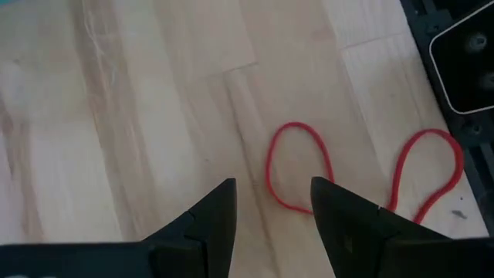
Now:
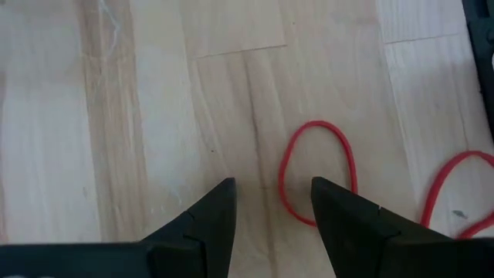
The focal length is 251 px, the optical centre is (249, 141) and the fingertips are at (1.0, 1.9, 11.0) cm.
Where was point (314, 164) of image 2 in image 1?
[294, 159]
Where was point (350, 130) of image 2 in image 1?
[321, 127]
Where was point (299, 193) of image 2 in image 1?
[284, 185]
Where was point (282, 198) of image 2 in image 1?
[270, 191]
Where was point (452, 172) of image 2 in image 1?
[412, 149]
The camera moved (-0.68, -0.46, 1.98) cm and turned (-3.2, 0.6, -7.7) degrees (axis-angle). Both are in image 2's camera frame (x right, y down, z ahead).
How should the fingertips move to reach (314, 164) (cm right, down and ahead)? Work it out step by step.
Same point in image 1: (294, 159)
Lens distortion: small
With the camera's turn undone = (294, 159) rotated by (3.2, -0.6, 7.7) degrees = (289, 151)
Parallax in x = 289 − 314 = -25 px
Pixels from centre = 289 − 249 = 40 px
Depth = (focal length × move right − pixels from centre × move ahead) / parallax = (251 × (-0.68) − 40 × 1.98) / (-25) = (-170.68 − 79.2) / (-25) = -249.88 / (-25) = 10.0 cm
Right of the camera = (x − centre x) × depth / focal length = (314 − 249) × 10.0 / 251 = 2.6 cm
Down from the camera = (y − centre y) × depth / focal length = (164 − 141) × 10.0 / 251 = 0.9 cm
From the fingertips = (right, down, depth) − fingertips = (2.6, 0.9, 10.0) − (1.0, 1.9, 11.0) = (1.6, -1.0, -1.0) cm
If I closed now, would that point be between the fingertips? maybe
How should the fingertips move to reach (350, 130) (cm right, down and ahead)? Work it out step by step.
Same point in image 1: (321, 127)
Lens distortion: small
With the camera's turn undone = (321, 127) rotated by (3.2, -0.6, 7.7) degrees = (321, 123)
Parallax in x = 321 − 350 = -29 px
Pixels from centre = 321 − 249 = 72 px
Depth = (focal length × move right − pixels from centre × move ahead) / parallax = (251 × (-0.68) − 72 × 1.98) / (-29) = (-170.68 − 142.56) / (-29) = -313.24 / (-29) = 10.8 cm
Right of the camera = (x − centre x) × depth / focal length = (350 − 249) × 10.8 / 251 = 4.3 cm
Down from the camera = (y − centre y) × depth / focal length = (130 − 141) × 10.8 / 251 = -0.5 cm
From the fingertips = (right, down, depth) − fingertips = (4.3, -0.5, 10.8) − (1.0, 1.9, 11.0) = (3.3, -2.4, -0.2) cm
If I closed now, would that point be between the fingertips? no
